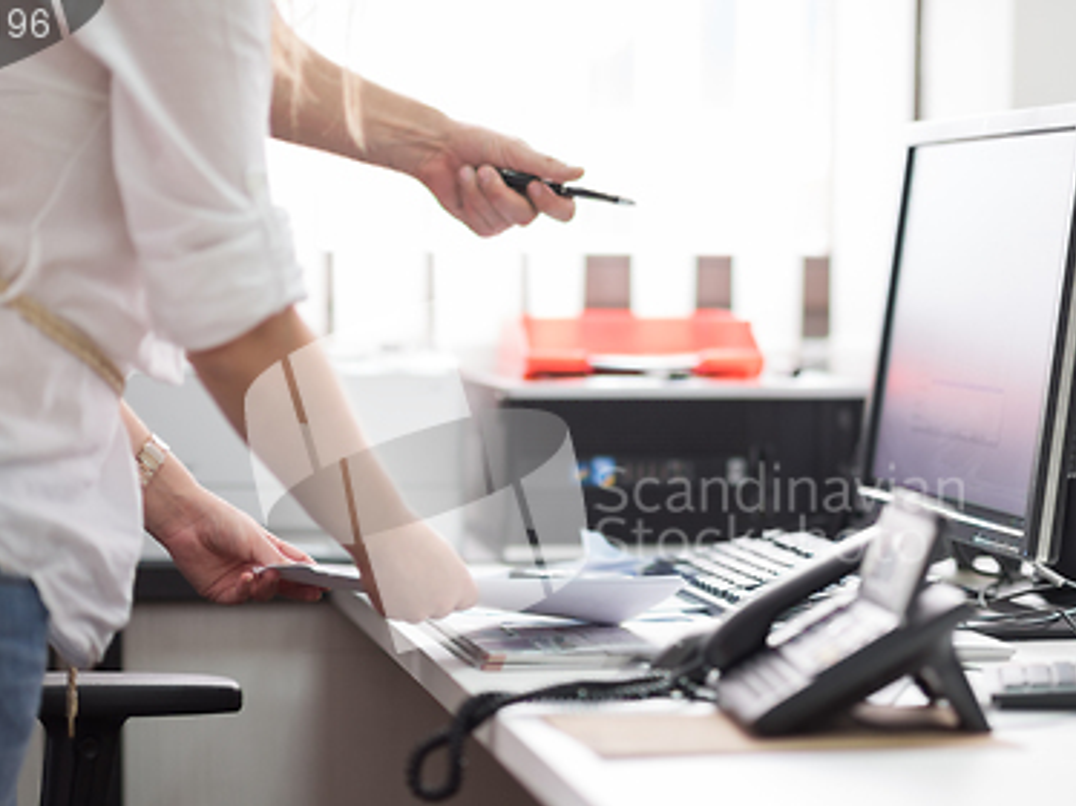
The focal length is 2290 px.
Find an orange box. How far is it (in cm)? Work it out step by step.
Position in the image: (640, 346)
Opposite edges: (522, 343), (758, 346)
Size in pixels = √((758 − 522)² + (346 − 343)²) = 236 px
Real size ≈ 31.4 cm
Depth = focal length × real size / size in pixels = 2290 × 31.4 / 236 = 304.7 cm
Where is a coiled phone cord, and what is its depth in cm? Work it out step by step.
Position in the image: (536, 695)
Opposite edges: (407, 764), (700, 666)
Size in pixels = √((700 − 407)² + (764 − 666)²) = 309 px
Real size ≈ 19.5 cm
Depth = focal length × real size / size in pixels = 2290 × 19.5 / 309 = 144.5 cm
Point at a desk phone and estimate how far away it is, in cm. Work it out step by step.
Position in the image: (847, 634)
Opposite edges: (717, 695), (953, 588)
Size in pixels = √((953 − 717)² + (695 − 588)²) = 259 px
Real size ≈ 15.9 cm
Depth = focal length × real size / size in pixels = 2290 × 15.9 / 259 = 140.6 cm
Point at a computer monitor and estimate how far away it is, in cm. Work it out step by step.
Position in the image: (1005, 341)
Opposite edges: (994, 116), (1040, 628)
Size in pixels = √((1040 − 994)² + (628 − 116)²) = 514 px
Real size ≈ 40.2 cm
Depth = focal length × real size / size in pixels = 2290 × 40.2 / 514 = 179.1 cm
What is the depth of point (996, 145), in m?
1.812
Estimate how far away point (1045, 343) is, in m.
1.684
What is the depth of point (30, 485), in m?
1.239
